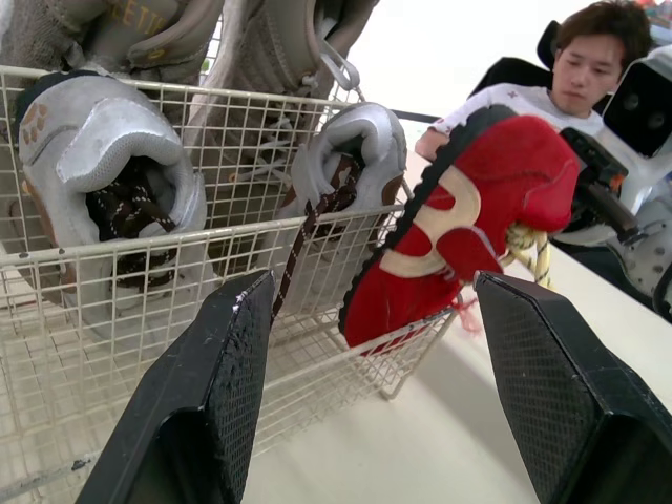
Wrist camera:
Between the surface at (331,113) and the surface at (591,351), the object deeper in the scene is the surface at (331,113).
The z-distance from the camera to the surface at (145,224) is 0.17 meters.
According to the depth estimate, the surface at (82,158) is 0.14 meters from the camera.
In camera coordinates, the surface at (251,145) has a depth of 0.28 meters.
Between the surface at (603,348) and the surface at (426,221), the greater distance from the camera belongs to the surface at (426,221).
